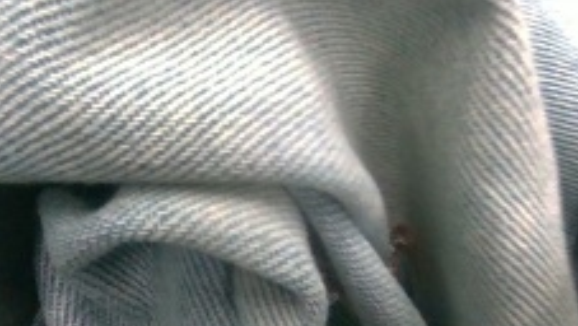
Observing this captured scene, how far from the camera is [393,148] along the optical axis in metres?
0.076

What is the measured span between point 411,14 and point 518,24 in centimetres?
1.2

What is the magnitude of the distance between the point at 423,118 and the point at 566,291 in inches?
1.14

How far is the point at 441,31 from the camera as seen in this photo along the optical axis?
0.066 metres

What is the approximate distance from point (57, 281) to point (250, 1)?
0.040m

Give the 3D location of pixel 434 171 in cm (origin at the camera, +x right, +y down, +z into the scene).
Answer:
(1.9, 0.1, 7.1)

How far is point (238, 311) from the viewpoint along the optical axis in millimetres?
62

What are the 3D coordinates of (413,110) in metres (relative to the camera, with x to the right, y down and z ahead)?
(0.016, -0.007, 0.071)

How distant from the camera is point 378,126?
0.074 meters

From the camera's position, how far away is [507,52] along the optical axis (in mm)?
64

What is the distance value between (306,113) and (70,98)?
2.4 centimetres

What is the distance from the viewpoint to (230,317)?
0.206ft

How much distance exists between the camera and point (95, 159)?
0.055m

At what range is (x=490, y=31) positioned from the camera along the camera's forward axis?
63 millimetres

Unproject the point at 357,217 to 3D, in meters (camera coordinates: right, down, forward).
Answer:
(0.008, 0.007, 0.065)

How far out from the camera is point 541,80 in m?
0.089

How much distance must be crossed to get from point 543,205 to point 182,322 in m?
0.046

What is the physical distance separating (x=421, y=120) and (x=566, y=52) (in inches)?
1.36
